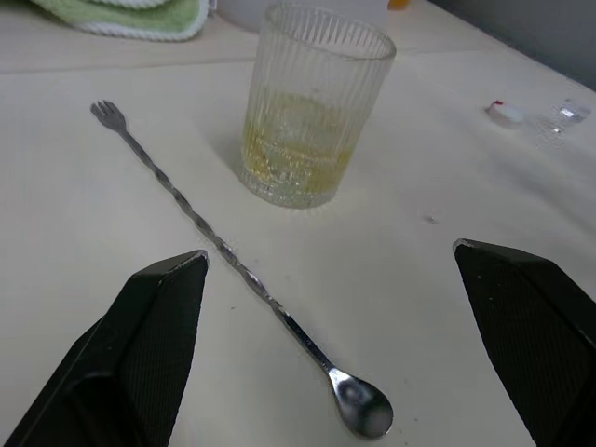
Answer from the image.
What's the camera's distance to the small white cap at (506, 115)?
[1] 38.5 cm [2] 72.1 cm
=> [1]
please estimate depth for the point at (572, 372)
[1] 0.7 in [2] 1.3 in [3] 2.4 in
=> [3]
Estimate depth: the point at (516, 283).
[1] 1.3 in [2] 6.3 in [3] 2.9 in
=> [3]
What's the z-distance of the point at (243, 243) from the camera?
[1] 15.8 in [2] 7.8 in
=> [2]
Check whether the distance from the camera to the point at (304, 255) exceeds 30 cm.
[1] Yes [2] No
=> [2]
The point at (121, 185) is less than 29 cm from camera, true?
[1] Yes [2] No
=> [1]
